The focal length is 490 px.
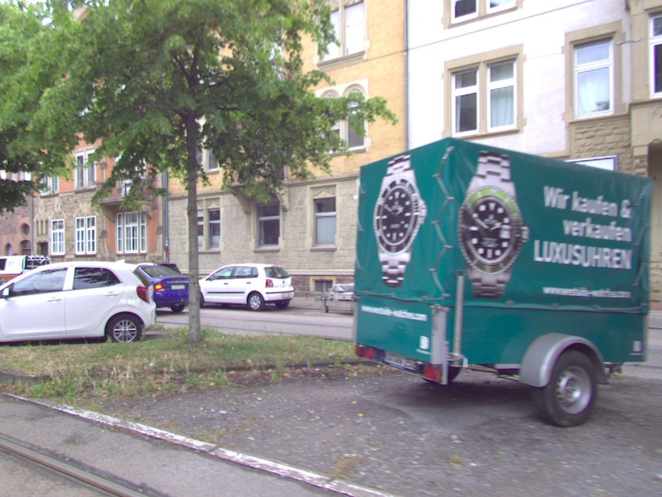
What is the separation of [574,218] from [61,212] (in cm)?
2839

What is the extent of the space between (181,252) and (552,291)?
779 inches

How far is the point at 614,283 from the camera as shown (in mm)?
4892

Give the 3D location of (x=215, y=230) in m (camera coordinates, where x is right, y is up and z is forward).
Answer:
(-5.87, 0.90, 24.38)

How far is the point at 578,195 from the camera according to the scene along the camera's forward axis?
4.71m

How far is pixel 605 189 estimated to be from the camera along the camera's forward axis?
4847mm

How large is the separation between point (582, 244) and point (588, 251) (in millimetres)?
100

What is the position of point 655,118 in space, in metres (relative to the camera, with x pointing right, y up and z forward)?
(7.83, 3.07, 13.16)

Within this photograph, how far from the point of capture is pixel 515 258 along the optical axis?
14.2 ft

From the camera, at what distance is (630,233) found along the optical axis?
506cm

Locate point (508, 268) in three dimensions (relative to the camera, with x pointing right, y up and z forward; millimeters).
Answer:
(1447, -157, 4278)

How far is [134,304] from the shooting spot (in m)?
8.23

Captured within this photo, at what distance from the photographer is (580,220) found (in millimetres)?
4738

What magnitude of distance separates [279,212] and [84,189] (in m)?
13.2

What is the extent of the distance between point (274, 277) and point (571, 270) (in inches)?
436

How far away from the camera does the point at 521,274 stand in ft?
14.3

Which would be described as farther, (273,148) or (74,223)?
(74,223)

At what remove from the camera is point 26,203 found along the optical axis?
1091cm

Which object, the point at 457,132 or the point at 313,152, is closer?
the point at 457,132

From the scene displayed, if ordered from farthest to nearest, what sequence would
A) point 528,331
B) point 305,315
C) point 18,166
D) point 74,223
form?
point 74,223
point 305,315
point 18,166
point 528,331

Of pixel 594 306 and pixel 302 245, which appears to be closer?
pixel 594 306

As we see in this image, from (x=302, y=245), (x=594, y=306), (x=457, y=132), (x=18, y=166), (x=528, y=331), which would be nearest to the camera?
(x=457, y=132)

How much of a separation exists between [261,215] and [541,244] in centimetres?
1701
